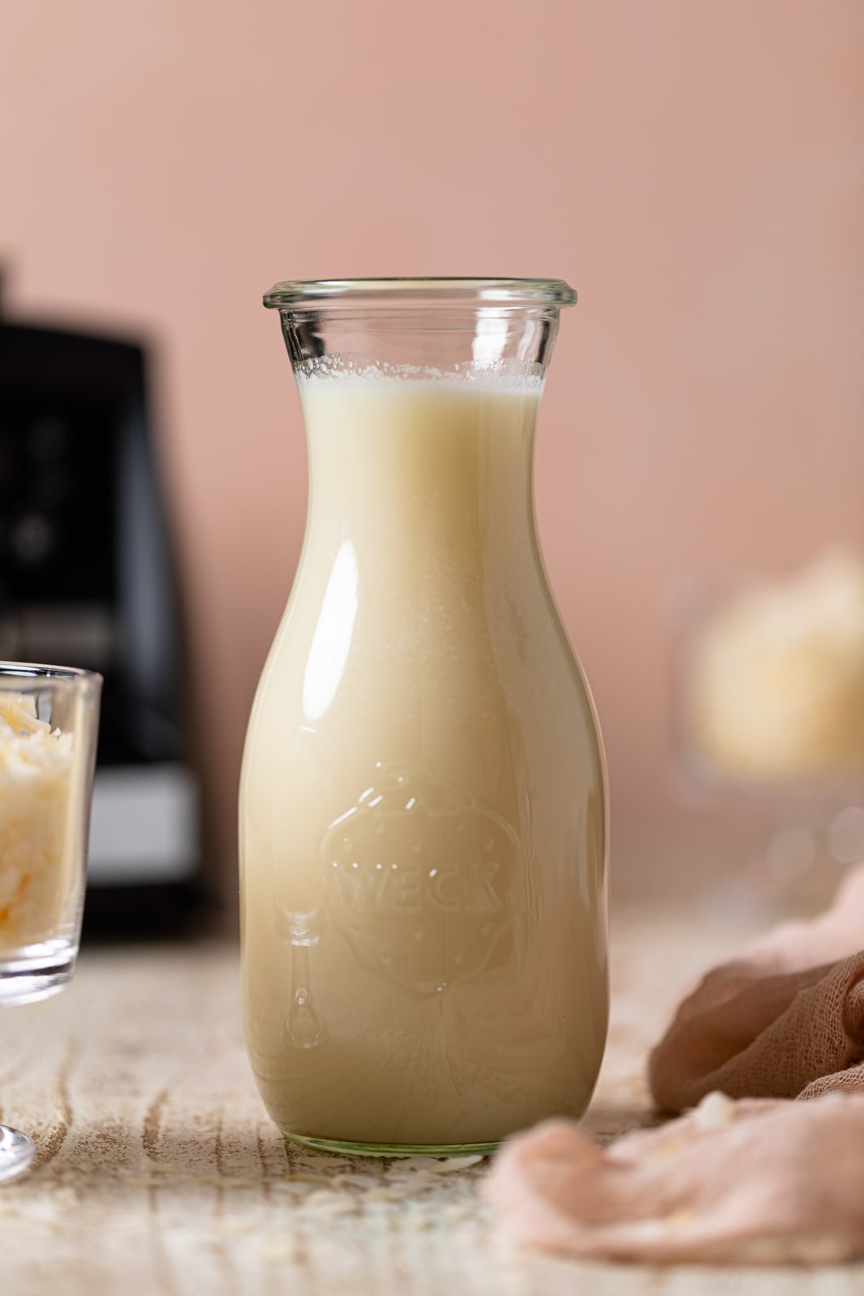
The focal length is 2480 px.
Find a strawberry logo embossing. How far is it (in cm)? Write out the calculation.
Position in the image: (419, 879)
Edges: (393, 765), (442, 991)
Size in the image = sqrt((442 - 393)^2 + (991 - 765)^2) = 231 px
Real size: about 4.8 cm
Depth = focal length * real size / size in the image = 2480 * 4.8 / 231 = 51.5 cm
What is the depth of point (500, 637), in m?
0.530
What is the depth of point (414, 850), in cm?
51.8
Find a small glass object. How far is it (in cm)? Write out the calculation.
Position in the image: (421, 745)
Edges: (421, 279), (427, 1153)
Size in the image = sqrt((427 - 421)^2 + (1153 - 279)^2) = 874 px
Real size: about 18.6 cm
Depth = focal length * real size / size in the image = 2480 * 18.6 / 874 = 52.8 cm
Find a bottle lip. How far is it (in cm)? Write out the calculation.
Position in the image: (417, 293)
Edges: (265, 293), (576, 293)
Size in the image = 576 - 265 = 311 px
Real size: about 6.6 cm
Depth = focal length * real size / size in the image = 2480 * 6.6 / 311 = 52.6 cm
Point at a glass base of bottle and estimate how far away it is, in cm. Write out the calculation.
Position in the image: (391, 1147)
Edges: (283, 1137), (495, 1150)
Size in the image = sqrt((495 - 283)^2 + (1150 - 1137)^2) = 212 px
Real size: about 4.5 cm
Depth = focal length * real size / size in the image = 2480 * 4.5 / 212 = 52.6 cm
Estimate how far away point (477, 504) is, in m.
0.534
